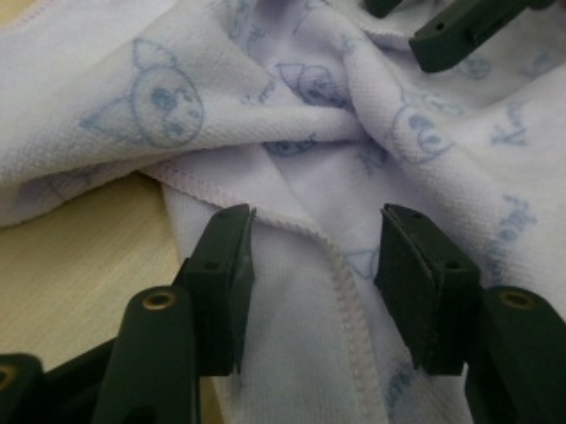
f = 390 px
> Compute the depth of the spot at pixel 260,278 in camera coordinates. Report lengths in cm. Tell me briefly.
About 10.6 centimeters.
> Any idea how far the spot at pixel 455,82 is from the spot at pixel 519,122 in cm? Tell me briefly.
Around 4.9 centimeters.
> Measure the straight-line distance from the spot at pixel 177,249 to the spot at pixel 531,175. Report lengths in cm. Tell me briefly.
Looks like 10.6 centimeters.
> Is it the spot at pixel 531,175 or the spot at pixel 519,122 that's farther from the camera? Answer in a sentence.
That would be the spot at pixel 519,122.
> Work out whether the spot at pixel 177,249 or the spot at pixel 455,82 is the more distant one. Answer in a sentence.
The spot at pixel 455,82 is farther.
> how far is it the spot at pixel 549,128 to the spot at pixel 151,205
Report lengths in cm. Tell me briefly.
13.7 centimeters or so.
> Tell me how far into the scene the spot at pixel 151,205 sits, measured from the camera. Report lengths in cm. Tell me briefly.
12.5 centimeters from the camera.
